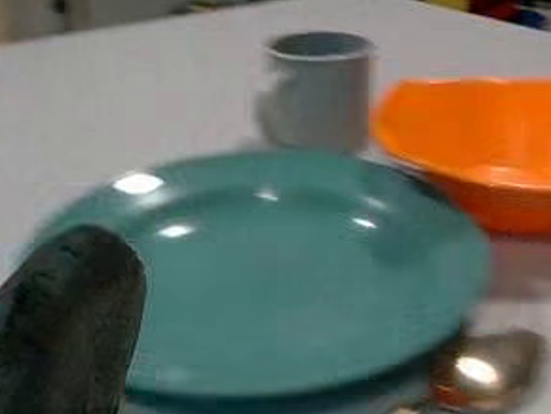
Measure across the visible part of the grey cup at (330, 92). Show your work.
Physical size ~ 7.2 cm
Endpoints: (268, 88), (370, 95)
Size in the image = sqrt((370 - 268)**2 + (95 - 88)**2) = 102 px
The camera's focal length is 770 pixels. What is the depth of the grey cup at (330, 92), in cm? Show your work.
Distance = focal length * physical size / size in the image = 770 * 7.2 / 102 = 54.4 cm
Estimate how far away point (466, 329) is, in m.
0.372
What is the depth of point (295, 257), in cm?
42.8
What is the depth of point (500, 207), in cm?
42.1
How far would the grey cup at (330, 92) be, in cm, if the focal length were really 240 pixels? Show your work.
Distance = focal length * physical size / size in the image = 240 * 7.2 / 102 = 16.9 cm
